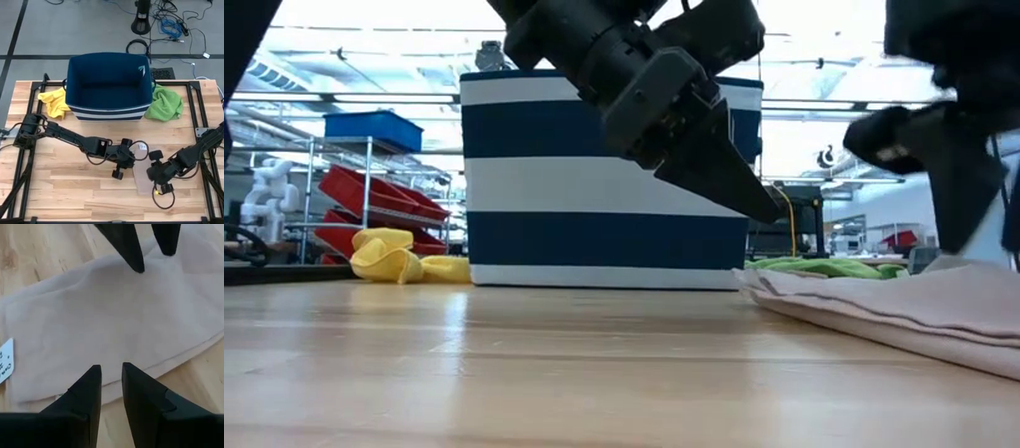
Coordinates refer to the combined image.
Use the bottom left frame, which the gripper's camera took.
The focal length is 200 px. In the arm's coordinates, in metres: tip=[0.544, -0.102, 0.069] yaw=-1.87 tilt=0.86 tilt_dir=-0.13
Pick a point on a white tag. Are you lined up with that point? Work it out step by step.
White tag: at (0, 365)
Where the gripper would land, going straight down: (123, 397)
Error right in the picture ≈ -0.116 m
Error up in the picture ≈ 0.034 m
Picture right, in the arm's axes = (cos(yaw), sin(yaw)) = (cos(-1.87), sin(-1.87)) = (-0.295, -0.956)
Picture up, in the arm's axes = (-sin(yaw), cos(yaw)) = (0.956, -0.295)
Move = error right · picture right + error up · picture up = -0.116 · (-0.295, -0.956) + 0.034 · (0.956, -0.295) = (0.067, 0.101) m
Goal = tip + move = (0.544, -0.102) + (0.067, 0.101) = (0.611, -0.001) m
Distance to move = √(0.067² + 0.101²) = 0.121 m
Lined up (within 0.02 m)? 0.121 ≥ 0.02, so no
